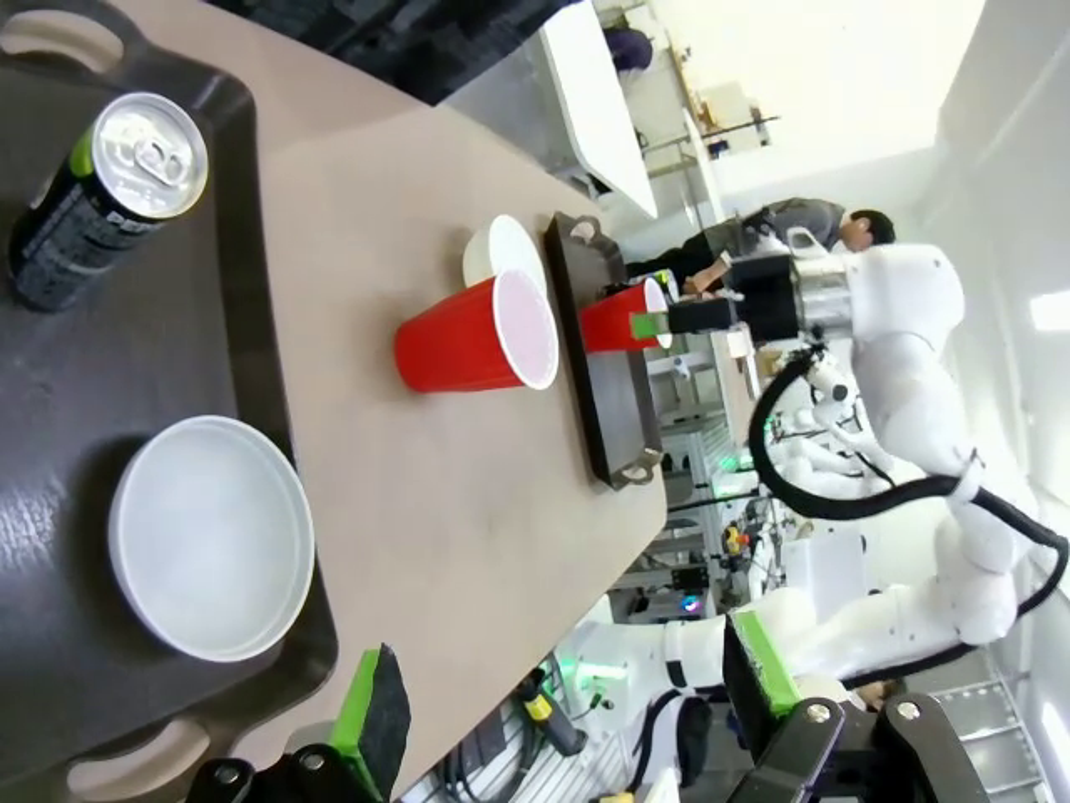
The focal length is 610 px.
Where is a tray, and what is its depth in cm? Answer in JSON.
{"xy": [169, 342], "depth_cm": 29.9}
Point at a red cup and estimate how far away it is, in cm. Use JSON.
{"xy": [489, 338], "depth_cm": 41.9}
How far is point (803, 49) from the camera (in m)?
3.012
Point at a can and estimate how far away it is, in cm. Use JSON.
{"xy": [131, 174], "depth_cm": 18.4}
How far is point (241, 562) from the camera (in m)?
0.306
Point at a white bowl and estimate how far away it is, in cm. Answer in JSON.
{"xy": [209, 527], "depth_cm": 29.6}
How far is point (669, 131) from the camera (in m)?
3.460
